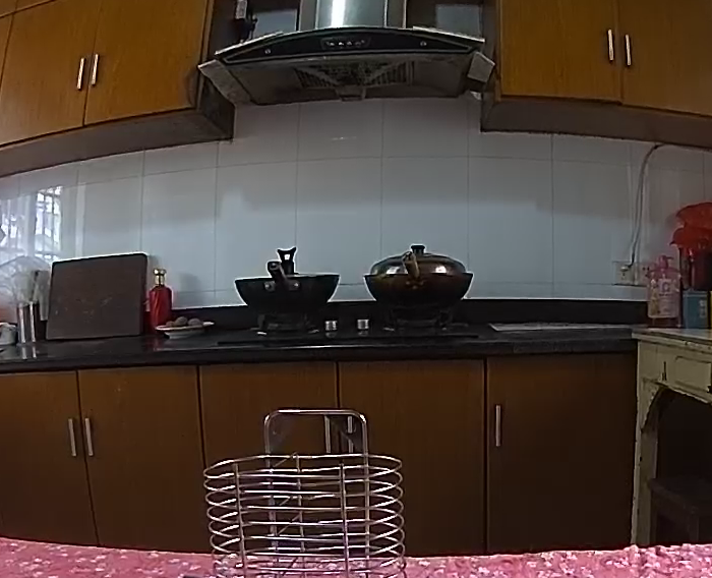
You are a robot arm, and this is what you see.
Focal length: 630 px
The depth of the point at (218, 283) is 2.154 metres.
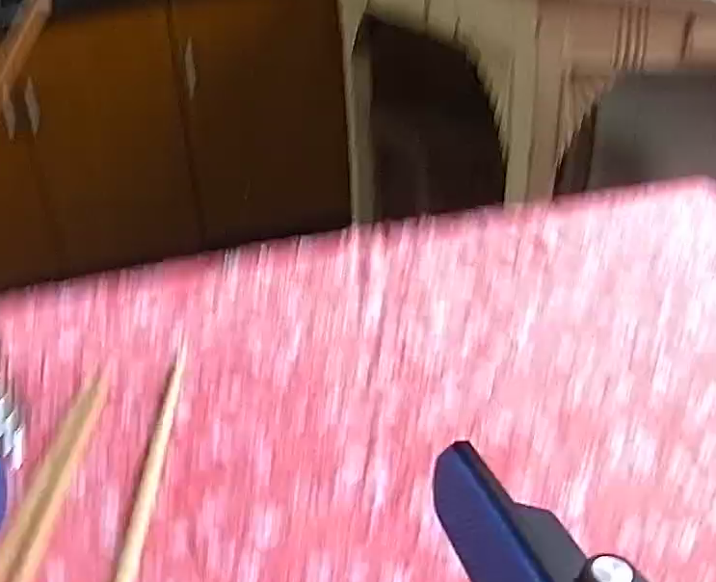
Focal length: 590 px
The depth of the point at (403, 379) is 0.318 metres.
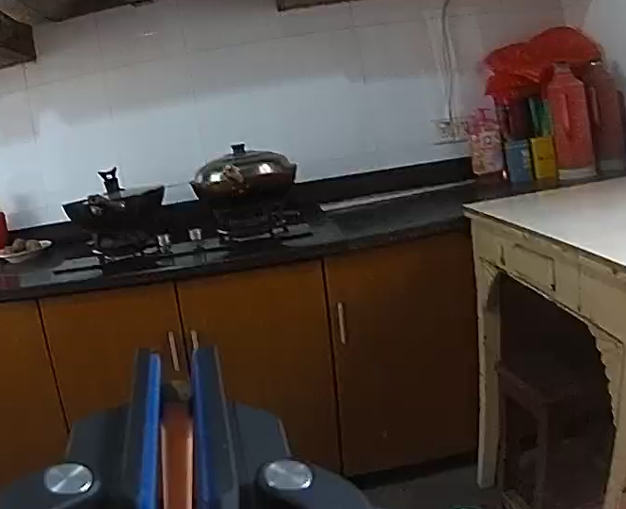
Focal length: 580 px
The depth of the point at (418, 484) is 1.576 metres.
